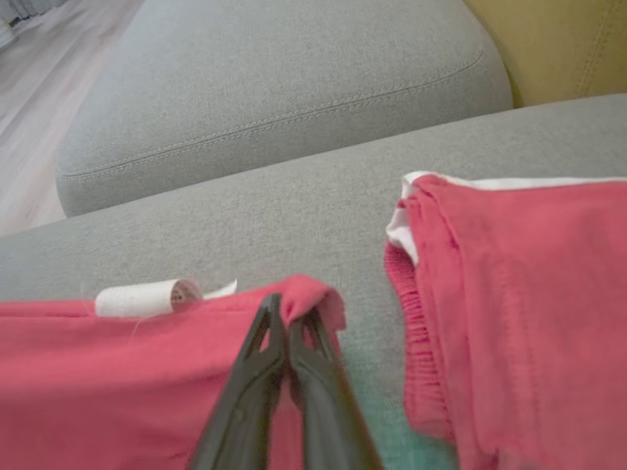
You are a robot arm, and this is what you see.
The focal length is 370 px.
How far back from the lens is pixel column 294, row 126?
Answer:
382 millimetres
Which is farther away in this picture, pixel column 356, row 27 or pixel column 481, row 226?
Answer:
Pixel column 356, row 27
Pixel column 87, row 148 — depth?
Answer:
420 millimetres
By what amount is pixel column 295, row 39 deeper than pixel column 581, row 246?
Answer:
295 millimetres
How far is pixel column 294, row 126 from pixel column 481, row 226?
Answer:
280 millimetres
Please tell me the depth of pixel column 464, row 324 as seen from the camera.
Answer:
113 millimetres
